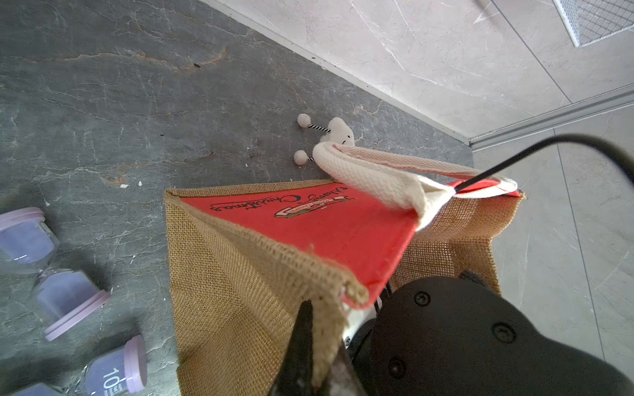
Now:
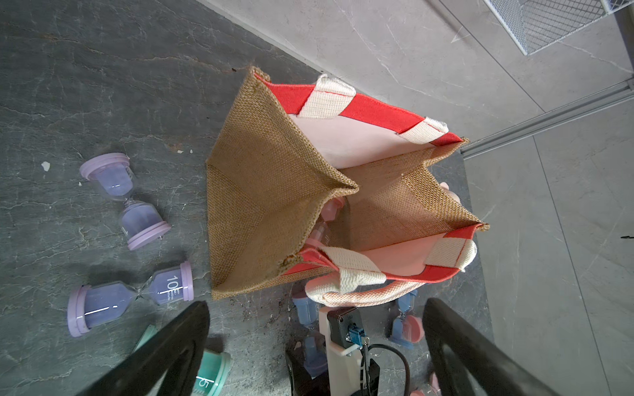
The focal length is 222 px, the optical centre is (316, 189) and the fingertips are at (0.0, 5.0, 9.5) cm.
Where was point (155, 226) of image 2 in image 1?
[86, 304]
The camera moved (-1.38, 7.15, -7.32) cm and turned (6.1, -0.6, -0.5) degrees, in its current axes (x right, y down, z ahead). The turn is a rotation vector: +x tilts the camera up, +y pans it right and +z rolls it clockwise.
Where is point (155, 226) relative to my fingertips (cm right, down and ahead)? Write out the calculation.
Match in image 1: (86, 304)
Lens distortion: small
Corrected for the turn = (86, 304) rotated by (-6.1, 0.6, 0.5) degrees = (75, 332)
Parallax in y = 332 − 226 = 106 px
Pixels from centre = 332 − 189 = 143 px
Depth = (focal length × move down − pixels from centre × move ahead) ÷ parallax = (222 × 7.15 − 143 × (-7.32)) ÷ 106 = (1587.3 − (-1046.76)) ÷ 106 = 2634.06 ÷ 106 = 24.8 cm
Right of the camera ≈ -18.0 cm
Down from the camera ≈ 3.9 cm
Offset = (right, down, depth) − fingertips = (-18.0, 3.9, 24.8) − (0.0, 5.0, 9.5) = (-18.0, -1.1, 15.3) cm
Would the fingertips close on that exact spot? no
